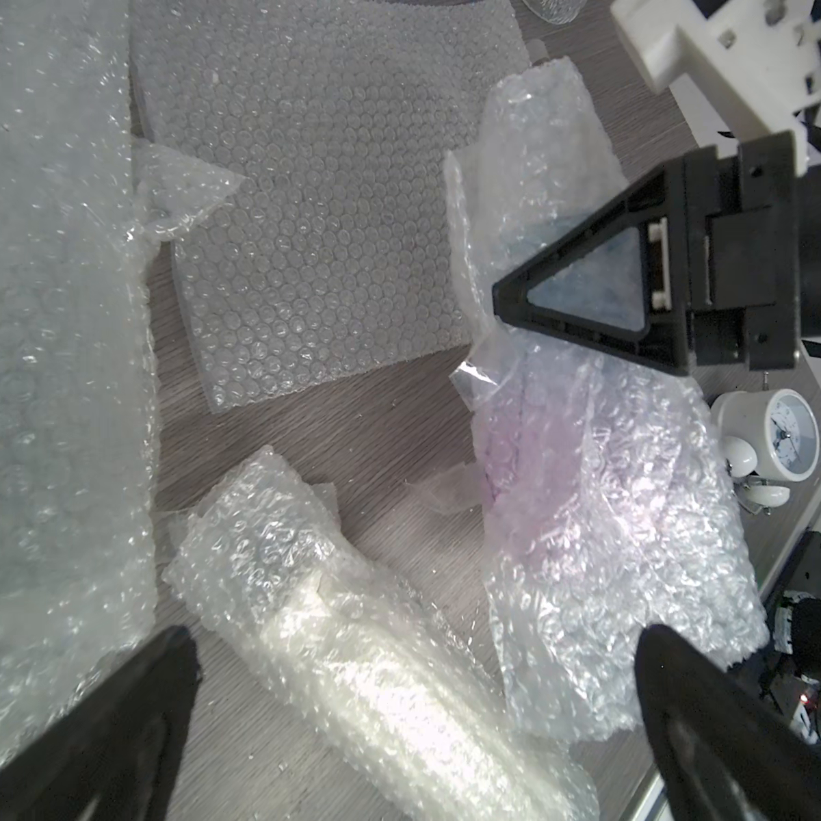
fingertip-to-white alarm clock distance (millimetres)	413
